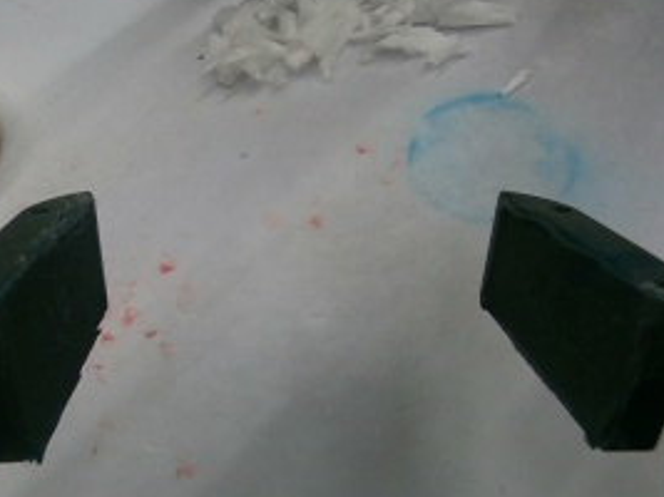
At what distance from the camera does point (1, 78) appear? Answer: 22.4cm
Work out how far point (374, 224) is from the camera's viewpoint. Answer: 15.3cm
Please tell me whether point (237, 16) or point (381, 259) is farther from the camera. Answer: Point (237, 16)
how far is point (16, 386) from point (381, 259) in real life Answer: 9.7cm
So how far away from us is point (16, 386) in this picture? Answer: 6.9cm
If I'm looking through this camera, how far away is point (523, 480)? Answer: 11.3cm
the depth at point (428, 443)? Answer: 11.9cm
